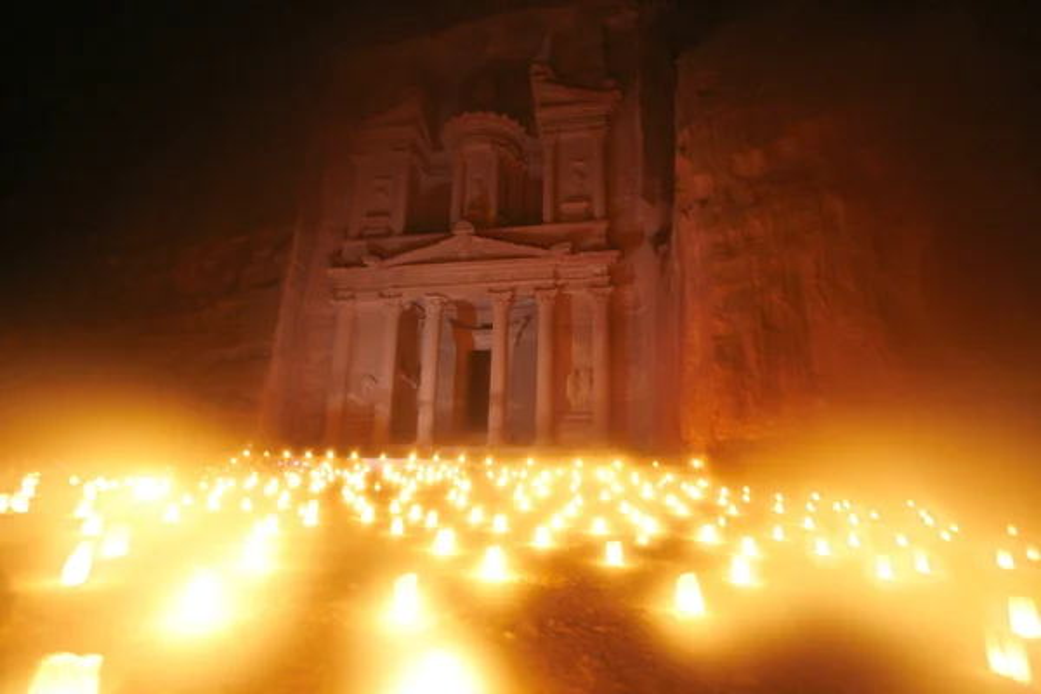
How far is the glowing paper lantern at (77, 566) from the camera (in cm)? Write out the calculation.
Edges: (84, 540), (72, 586)
Actual span ≈ 32.1 cm
Span in pixels = √((84 − 72)² + (586 − 540)²) = 48 px
Focal length ≈ 540 px
Distance = focal length × actual span / span in pixels = 540 × 32.1 / 48 = 361.1 cm
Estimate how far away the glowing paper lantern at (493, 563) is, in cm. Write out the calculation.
Edges: (494, 545), (493, 580)
Actual span ≈ 28.4 cm
Span in pixels = √((494 − 493)² + (580 − 545)²) = 35 px
Distance = focal length × actual span / span in pixels = 540 × 28.4 / 35 = 438.2 cm
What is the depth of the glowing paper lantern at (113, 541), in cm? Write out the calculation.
Edges: (115, 525), (115, 557)
Actual span ≈ 26.3 cm
Span in pixels = 557 − 525 = 32 px
Distance = focal length × actual span / span in pixels = 540 × 26.3 / 32 = 443.8 cm
